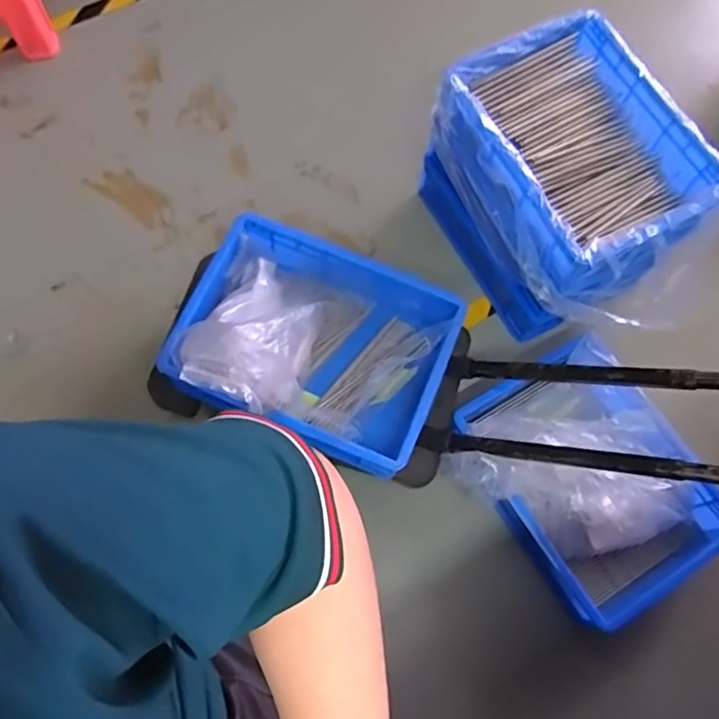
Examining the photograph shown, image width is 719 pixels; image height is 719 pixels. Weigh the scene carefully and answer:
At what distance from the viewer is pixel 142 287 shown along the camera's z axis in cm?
121.3

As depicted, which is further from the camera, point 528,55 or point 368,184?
point 368,184

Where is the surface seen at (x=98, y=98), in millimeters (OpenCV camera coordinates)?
(-565, -562, 1351)

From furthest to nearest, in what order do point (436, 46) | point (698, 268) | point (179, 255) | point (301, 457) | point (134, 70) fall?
point (436, 46), point (134, 70), point (179, 255), point (698, 268), point (301, 457)

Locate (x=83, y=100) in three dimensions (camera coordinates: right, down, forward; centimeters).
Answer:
(-59.6, -55.6, 134.7)

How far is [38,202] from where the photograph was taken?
122.8 cm

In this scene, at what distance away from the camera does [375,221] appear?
1.275 metres

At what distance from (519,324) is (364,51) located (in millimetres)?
939

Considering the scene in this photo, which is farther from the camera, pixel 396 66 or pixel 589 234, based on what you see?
pixel 396 66

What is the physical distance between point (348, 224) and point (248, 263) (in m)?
0.326

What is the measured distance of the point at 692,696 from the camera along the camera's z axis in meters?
1.005

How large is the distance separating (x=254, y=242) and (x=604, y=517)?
0.708 meters

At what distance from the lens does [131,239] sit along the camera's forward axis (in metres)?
1.213

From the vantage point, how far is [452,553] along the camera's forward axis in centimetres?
105.2

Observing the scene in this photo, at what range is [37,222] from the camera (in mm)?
1218

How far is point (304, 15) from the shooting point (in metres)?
1.566

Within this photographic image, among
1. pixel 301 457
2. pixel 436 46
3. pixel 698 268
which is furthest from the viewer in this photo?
pixel 436 46

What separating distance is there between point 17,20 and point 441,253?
3.163 ft

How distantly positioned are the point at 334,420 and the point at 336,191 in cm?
54.3

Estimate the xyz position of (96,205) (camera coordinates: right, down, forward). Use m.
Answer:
(-0.527, -0.306, 1.243)

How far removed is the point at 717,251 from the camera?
1093 millimetres

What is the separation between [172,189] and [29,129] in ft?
1.103
